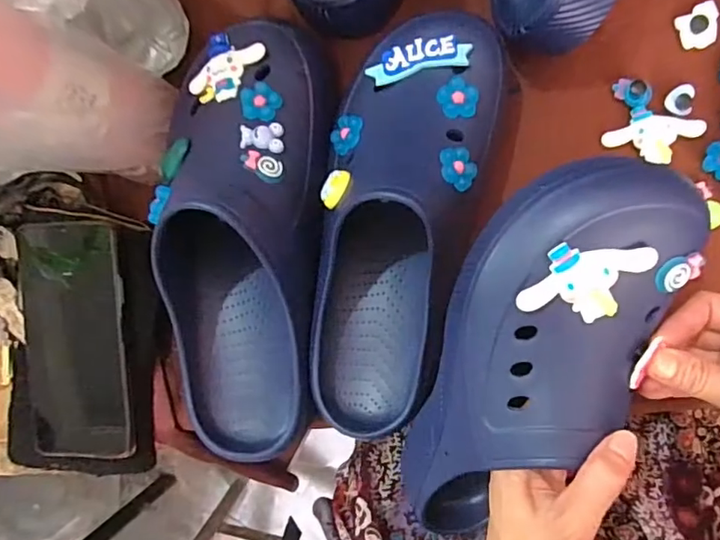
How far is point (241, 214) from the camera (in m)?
0.311
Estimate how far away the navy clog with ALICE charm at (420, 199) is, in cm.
35.8
